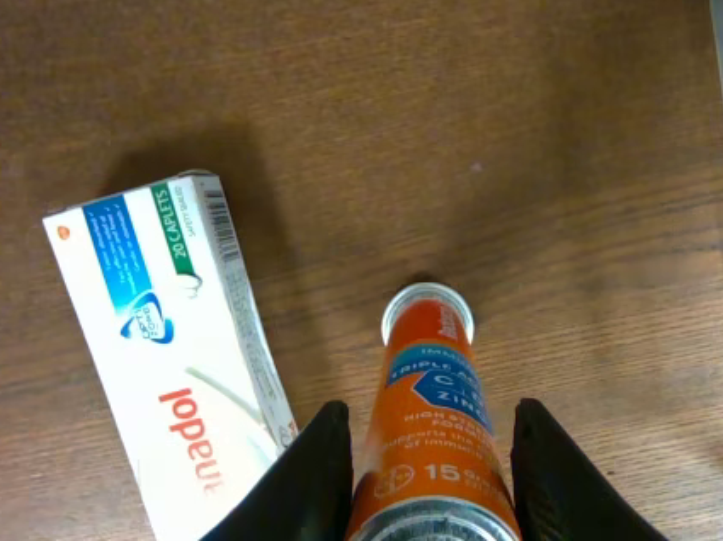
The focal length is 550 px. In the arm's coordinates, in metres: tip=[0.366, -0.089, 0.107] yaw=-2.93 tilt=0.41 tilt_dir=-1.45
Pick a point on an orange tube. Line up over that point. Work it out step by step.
Orange tube: at (431, 490)
Going straight down, the gripper lands at: (433, 431)
Gap right in the picture ~ -0.001 m
Gap up in the picture ~ 0.000 m
Picture right, in the arm's axes = (cos(yaw), sin(yaw)) = (cos(-2.93), sin(-2.93)) = (-0.978, -0.210)
Picture up, in the arm's axes = (-sin(yaw), cos(yaw)) = (0.210, -0.978)
Move = gap right * picture right + gap up * picture up = -0.001 * (-0.978, -0.210) + 0.000 * (0.210, -0.978) = (0.001, 0.000) m
Target = tip + move = (0.366, -0.089) + (0.001, 0.000) = (0.367, -0.089) m
Distance to move = sqrt(0.001**2 + 0.000**2) = 0.001 m
Lined up already (within 0.02 m)? 0.001 < 0.02, so yes
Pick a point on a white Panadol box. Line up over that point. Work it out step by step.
White Panadol box: at (143, 244)
Going straight down, the gripper lands at: (433, 431)
Gap right in the picture ~ -0.093 m
Gap up in the picture ~ 0.026 m
Picture right, in the arm's axes = (cos(yaw), sin(yaw)) = (cos(-2.93), sin(-2.93)) = (-0.978, -0.210)
Picture up, in the arm's axes = (-sin(yaw), cos(yaw)) = (0.210, -0.978)
Move = gap right * picture right + gap up * picture up = -0.093 * (-0.978, -0.210) + 0.026 * (0.210, -0.978) = (0.096, -0.006) m
Target = tip + move = (0.366, -0.089) + (0.096, -0.006) = (0.462, -0.095) m
Distance to move = sqrt(0.096**2 + (-0.006)**2) = 0.096 m
Lined up already (within 0.02 m)? 0.096 >= 0.02, so no
